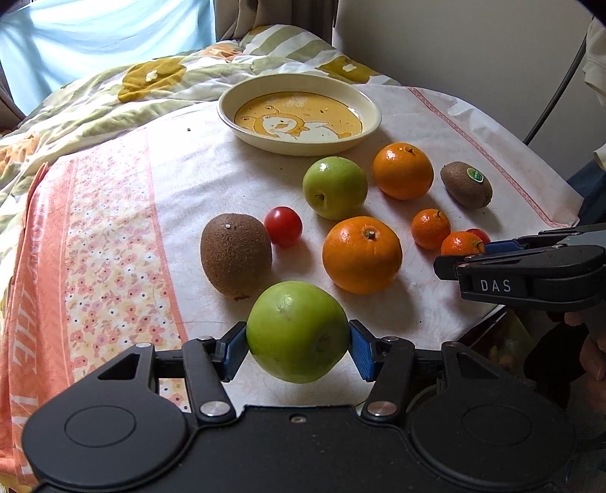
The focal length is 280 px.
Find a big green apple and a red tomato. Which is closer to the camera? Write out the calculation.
Big green apple: pixel (297, 327), depth ≈ 12.1 cm
Red tomato: pixel (283, 223), depth ≈ 21.6 cm
Depths: 12.1 < 21.6
Closer to the camera: big green apple
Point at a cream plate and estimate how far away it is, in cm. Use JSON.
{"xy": [283, 113], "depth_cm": 33.5}
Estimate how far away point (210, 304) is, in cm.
20.2
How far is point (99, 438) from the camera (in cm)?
4.1
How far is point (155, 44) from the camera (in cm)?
97.6
